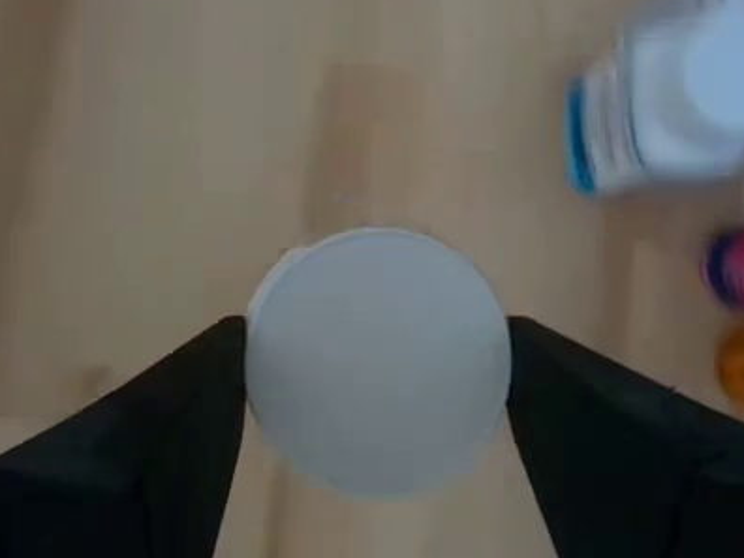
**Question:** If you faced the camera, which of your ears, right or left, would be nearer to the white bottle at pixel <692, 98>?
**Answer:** Left

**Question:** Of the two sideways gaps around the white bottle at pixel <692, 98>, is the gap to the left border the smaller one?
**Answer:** No

